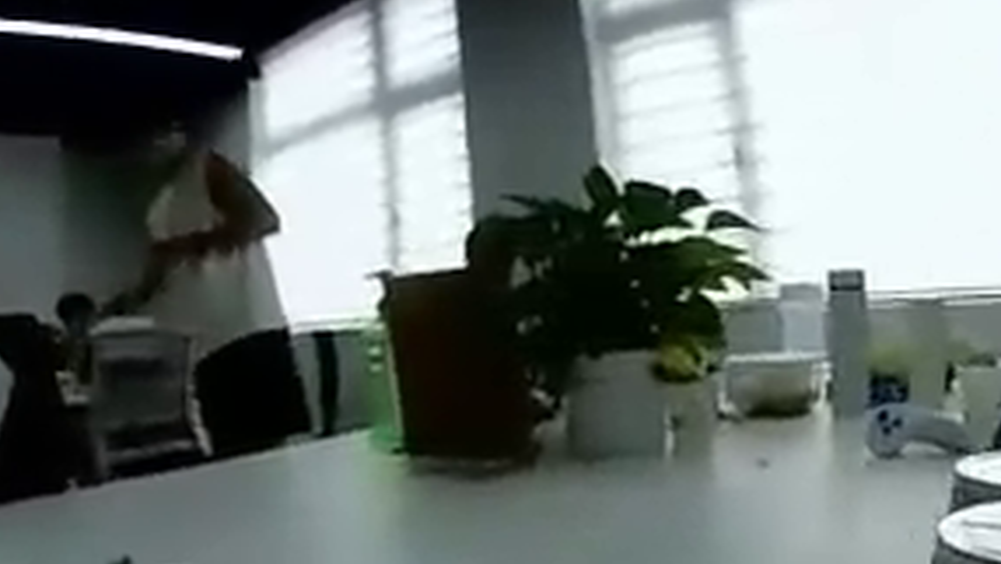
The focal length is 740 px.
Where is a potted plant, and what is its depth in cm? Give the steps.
Position in the image: (607, 282)
Edge pixels: (527, 357), (732, 243)
Size in the image = √((732 - 527)² + (357 - 243)²) = 235 px
Real size ≈ 30.7 cm
Depth = focal length × real size / size in the image = 740 × 30.7 / 235 = 96.7 cm
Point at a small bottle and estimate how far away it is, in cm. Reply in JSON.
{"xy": [848, 285], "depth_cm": 101.1}
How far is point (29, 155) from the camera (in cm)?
447.1
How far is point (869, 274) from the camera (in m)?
2.088
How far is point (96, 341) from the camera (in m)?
2.662
